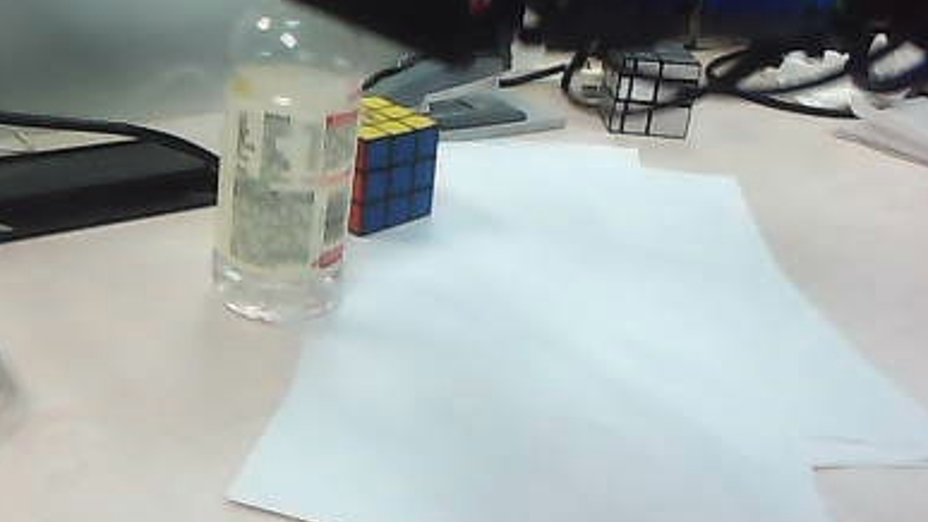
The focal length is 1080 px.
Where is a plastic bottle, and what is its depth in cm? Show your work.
Position in the image: (293, 89)
Endpoints: (229, 90), (358, 102)
Span in pixels = √((358 - 229)² + (102 - 90)²) = 130 px
Actual span ≈ 5.7 cm
Distance from the camera = focal length · actual span / span in pixels = 1080 · 5.7 / 130 = 47.4 cm
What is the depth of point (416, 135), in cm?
59.9
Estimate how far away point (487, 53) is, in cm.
39.0
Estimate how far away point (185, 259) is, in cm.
55.7
